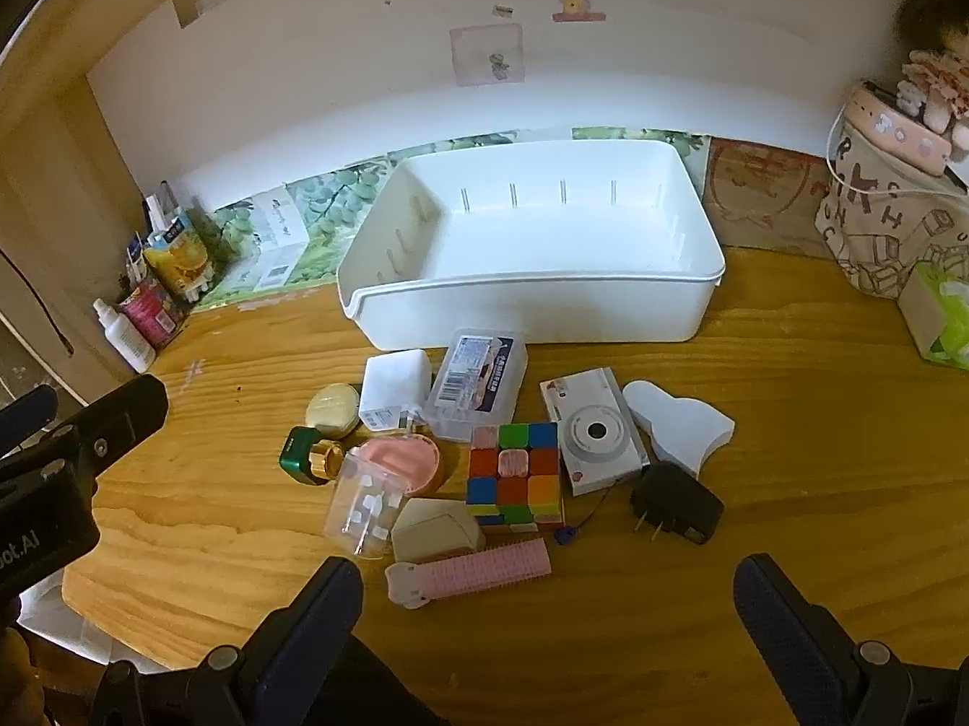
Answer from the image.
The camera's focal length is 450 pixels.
Q: Is the black plug adapter too wide to fit in the gripper, which opens to 0.067 metres? True or false?
A: false
Q: When the pink comb is moved to the black plug adapter, does it go right or left in the photo?
A: right
Q: With respect to the camera, is the pink comb moved farther or closer when it's brought to the empty white bin near (536,246)?
A: farther
Q: In this wrist-camera shot, is the black plug adapter to the right or the left of the colour cube near (516,473)?
A: right
Q: Judging by depth from the camera, is the empty white bin near (536,246) closer or farther than the colour cube near (516,473)?
A: farther
Q: How does the black plug adapter compare with the empty white bin near (536,246) in distance from the camera? Answer farther or closer.
A: closer
Q: in the photo, does the black plug adapter have to go down or up to get to the empty white bin near (536,246)?
A: up
